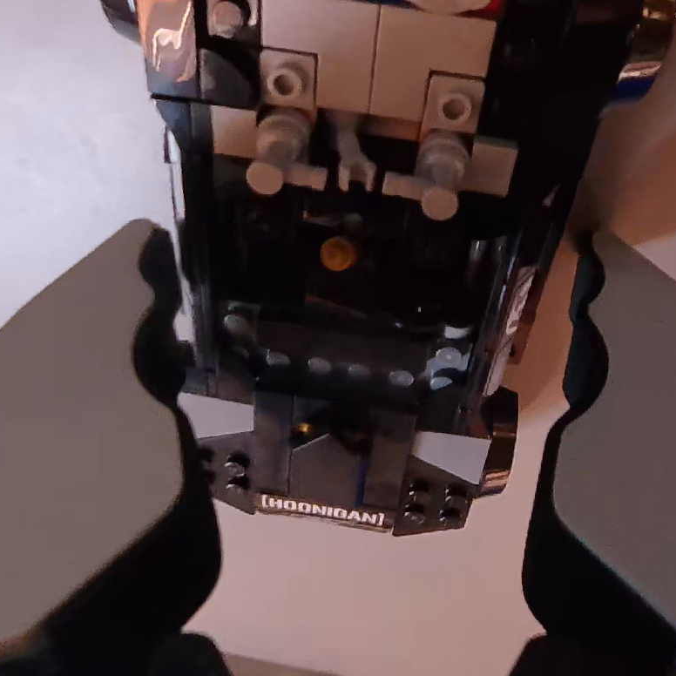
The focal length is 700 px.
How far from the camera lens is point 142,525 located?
7.3 centimetres

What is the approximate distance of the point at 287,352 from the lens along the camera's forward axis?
0.130 metres

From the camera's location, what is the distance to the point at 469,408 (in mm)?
133

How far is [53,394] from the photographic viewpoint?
8.9 cm

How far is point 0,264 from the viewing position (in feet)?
0.557

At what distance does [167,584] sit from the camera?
0.074m
